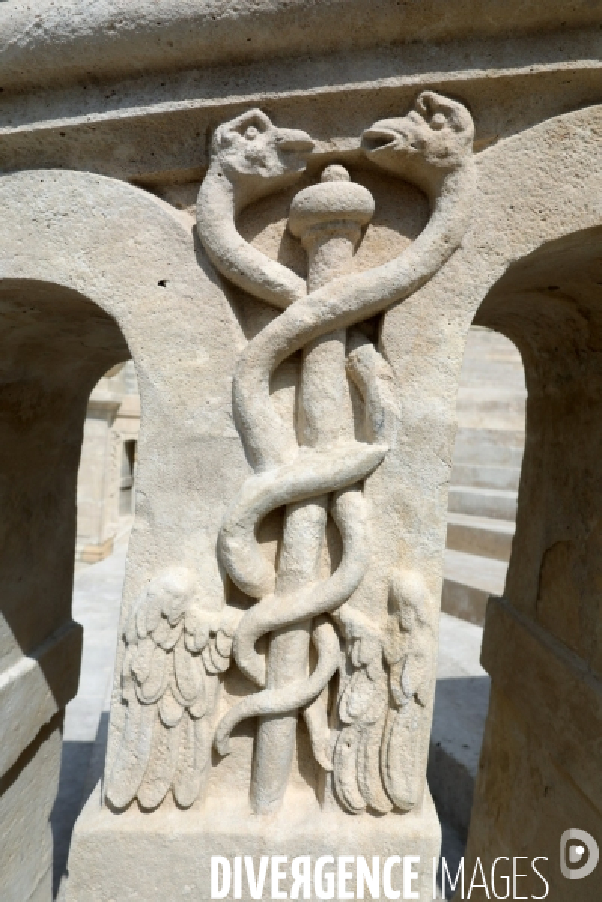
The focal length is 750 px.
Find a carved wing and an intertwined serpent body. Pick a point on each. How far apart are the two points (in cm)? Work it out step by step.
Carved wing: at (170, 693), depth ≈ 64.2 cm
Intertwined serpent body: at (274, 349), depth ≈ 64.4 cm
Offset across the image ≈ 30.7 cm
Depth offset = 64.4 - 64.2 = 0.2 cm
Straight-line distance = sqrt(offset across the image^2 + depth offset^2) = sqrt(30.7^2 + 0.2^2) = 30.7 cm
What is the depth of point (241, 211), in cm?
68.6
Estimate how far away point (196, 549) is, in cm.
64.9
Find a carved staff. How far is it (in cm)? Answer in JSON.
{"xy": [319, 427], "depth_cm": 64.4}
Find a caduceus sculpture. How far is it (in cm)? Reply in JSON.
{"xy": [301, 477], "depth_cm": 62.4}
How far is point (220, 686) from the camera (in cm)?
65.1
